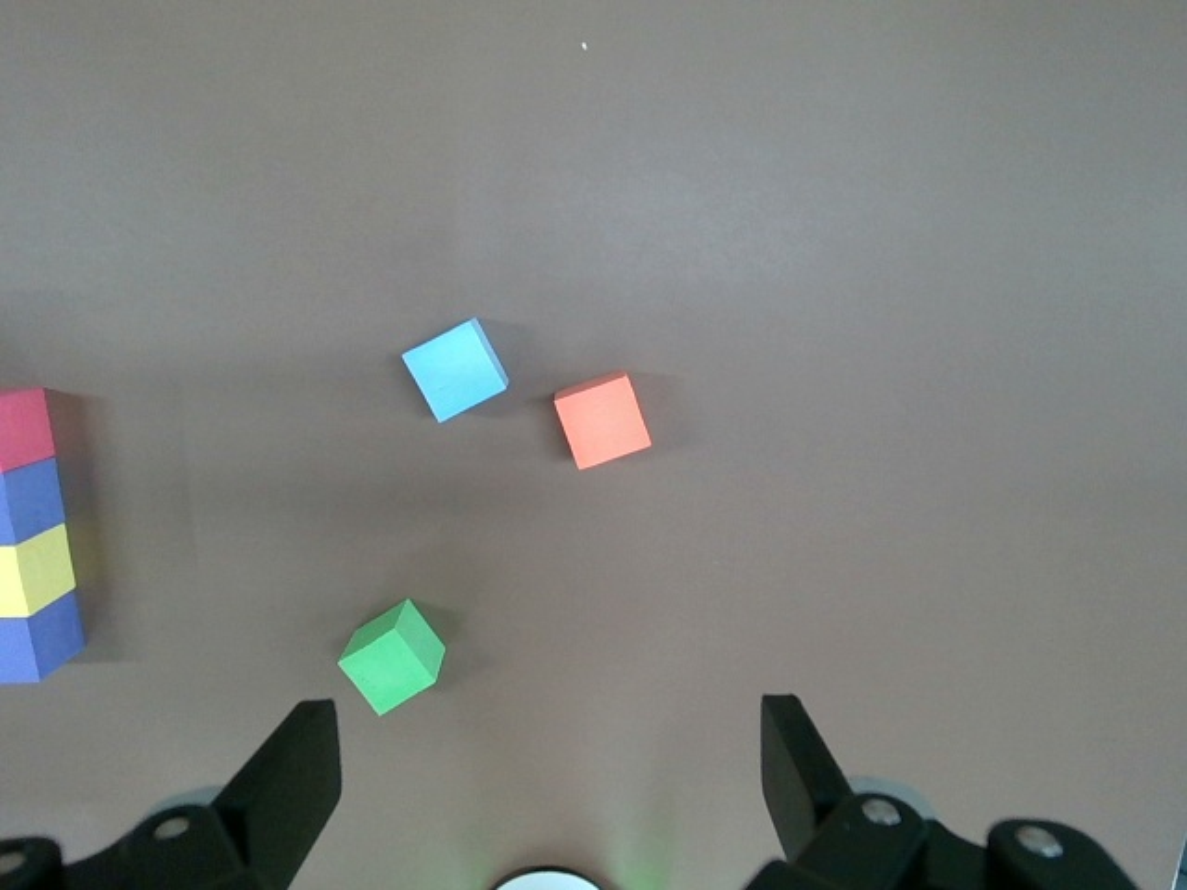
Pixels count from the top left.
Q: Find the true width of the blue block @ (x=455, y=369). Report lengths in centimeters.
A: It measures about 6.4 cm.
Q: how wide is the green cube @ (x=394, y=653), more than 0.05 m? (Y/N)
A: Y.
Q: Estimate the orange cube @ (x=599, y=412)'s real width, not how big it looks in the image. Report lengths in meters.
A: Best guess: 0.062 m.
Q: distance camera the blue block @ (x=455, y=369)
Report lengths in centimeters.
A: That's 55.7 cm.
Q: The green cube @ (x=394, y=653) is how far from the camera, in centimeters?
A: I'd say 60.6 cm.
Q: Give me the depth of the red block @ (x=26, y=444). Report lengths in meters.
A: That's 0.583 m.
